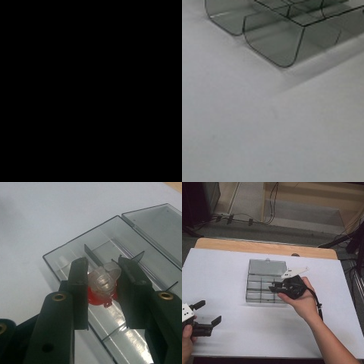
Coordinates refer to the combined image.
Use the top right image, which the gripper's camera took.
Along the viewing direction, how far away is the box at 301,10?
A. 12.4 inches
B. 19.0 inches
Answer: A. 12.4 inches
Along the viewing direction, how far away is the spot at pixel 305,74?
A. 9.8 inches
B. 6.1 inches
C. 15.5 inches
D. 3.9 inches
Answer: A. 9.8 inches
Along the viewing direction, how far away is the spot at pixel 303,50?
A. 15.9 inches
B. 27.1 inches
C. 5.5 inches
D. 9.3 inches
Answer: D. 9.3 inches
